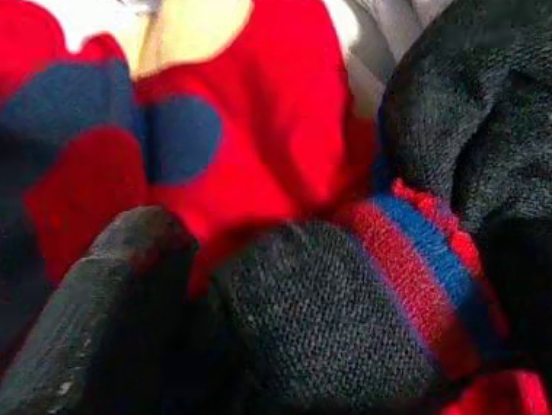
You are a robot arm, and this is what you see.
camera to the black sock at (316,335) distance pls
In cm, please. Roughly is fine.
=> 9 cm, roughly.
Which object, the point at (57,358) or the point at (421,152), has more distance to the camera?
=> The point at (421,152).
The point at (312,379) is how far from the camera in cm? Roughly is fine.
=> The depth is 9 cm.
i need the depth for the point at (523,128)
In cm, please. Roughly is fine.
=> It's roughly 10 cm from the lens.
